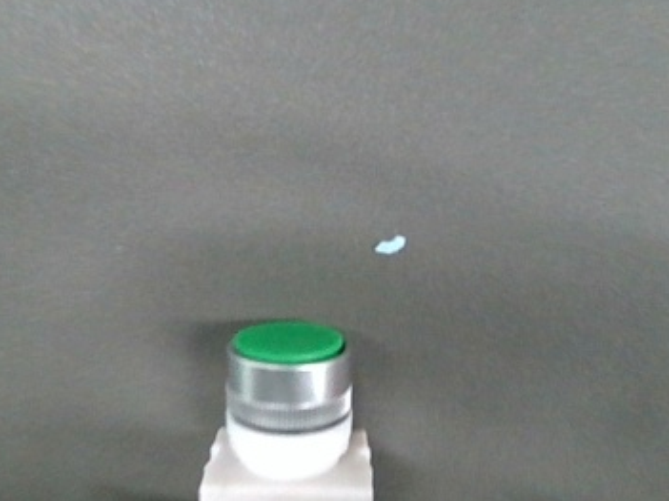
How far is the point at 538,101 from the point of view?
0.165m

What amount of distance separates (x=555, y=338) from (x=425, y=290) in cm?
3.3

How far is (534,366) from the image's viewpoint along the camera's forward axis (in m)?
0.178

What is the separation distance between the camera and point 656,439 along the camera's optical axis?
18.2 centimetres

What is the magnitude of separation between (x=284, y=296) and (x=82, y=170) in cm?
5.4

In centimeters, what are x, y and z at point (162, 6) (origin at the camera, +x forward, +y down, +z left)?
(16.0, -5.2, 3.7)

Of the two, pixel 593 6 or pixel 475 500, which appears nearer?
pixel 593 6

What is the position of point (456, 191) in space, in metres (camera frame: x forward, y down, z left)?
(0.169, -0.013, -0.027)

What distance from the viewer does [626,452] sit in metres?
0.182

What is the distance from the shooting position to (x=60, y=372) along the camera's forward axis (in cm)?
17.6

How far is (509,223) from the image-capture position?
171 mm

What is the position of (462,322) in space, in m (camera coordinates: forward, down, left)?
(0.175, 0.017, -0.030)

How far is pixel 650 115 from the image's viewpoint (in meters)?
0.166

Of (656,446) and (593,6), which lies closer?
(593,6)

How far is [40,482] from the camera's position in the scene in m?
0.182

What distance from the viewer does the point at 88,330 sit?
174 mm

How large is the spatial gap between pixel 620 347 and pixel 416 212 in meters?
0.059

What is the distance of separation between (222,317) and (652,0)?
11.6cm
